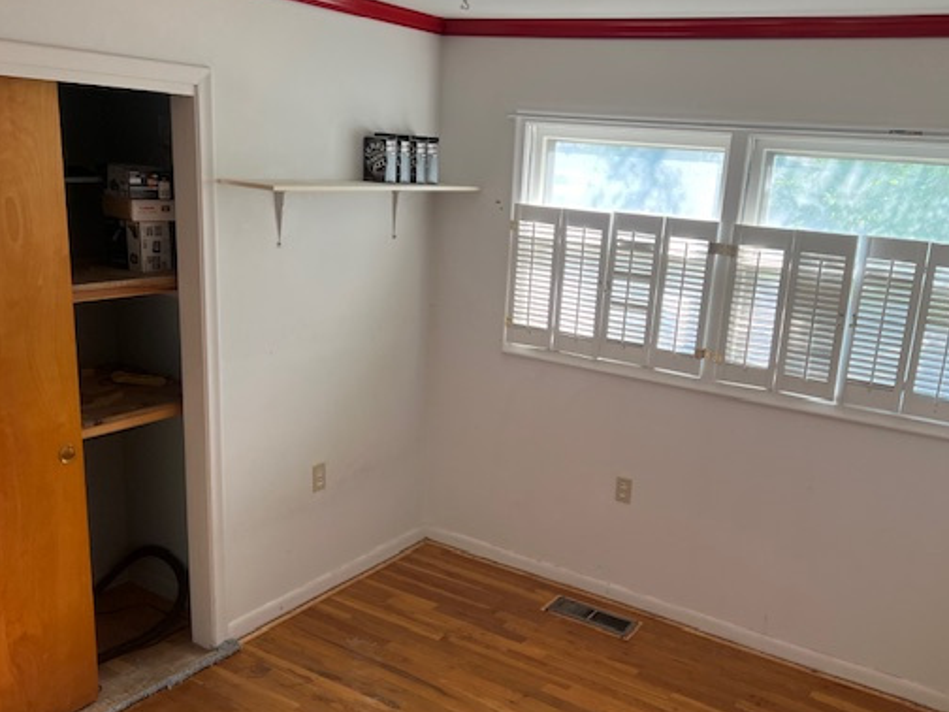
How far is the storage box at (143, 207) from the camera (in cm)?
289.2
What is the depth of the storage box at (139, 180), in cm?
288.8
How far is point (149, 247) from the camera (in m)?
2.933
